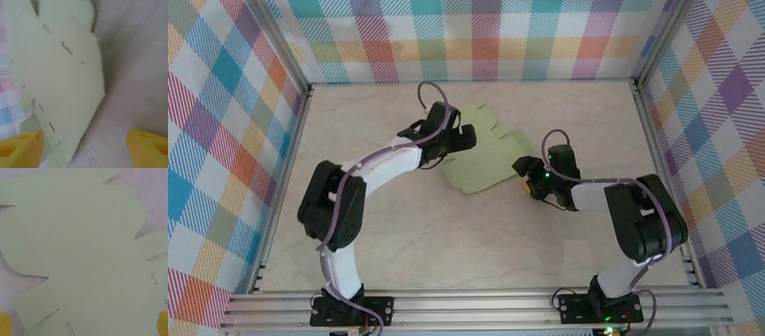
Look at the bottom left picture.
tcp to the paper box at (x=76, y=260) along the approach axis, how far 11.8 cm
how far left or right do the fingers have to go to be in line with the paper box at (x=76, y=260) Left by 0.8 cm
